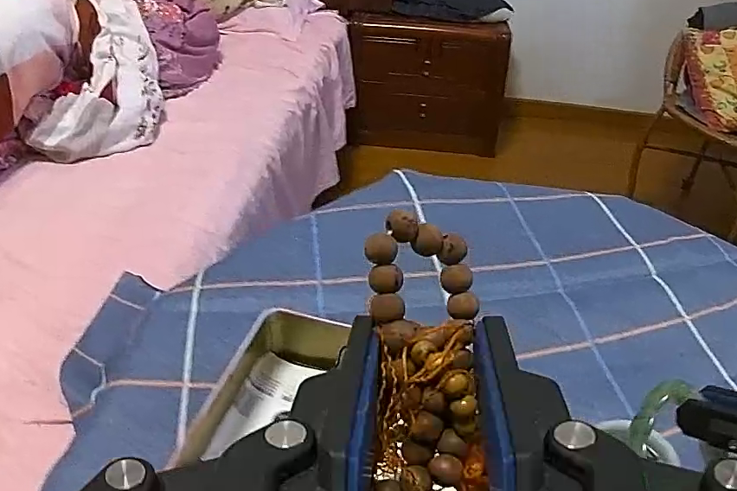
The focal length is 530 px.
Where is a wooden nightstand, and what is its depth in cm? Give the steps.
Pixel: (430, 81)
Edge pixels: (421, 148), (430, 20)
Size in pixels = √((430 − 421)² + (148 − 20)²) = 128 px
Actual size ≈ 44.9 cm
Depth = focal length × actual size ÷ size in pixels = 530 × 44.9 ÷ 128 = 185.9 cm
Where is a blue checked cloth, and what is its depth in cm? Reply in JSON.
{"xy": [613, 296], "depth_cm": 40.1}
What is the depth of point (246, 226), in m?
0.78
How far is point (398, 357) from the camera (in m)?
0.13
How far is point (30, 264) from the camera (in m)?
0.56
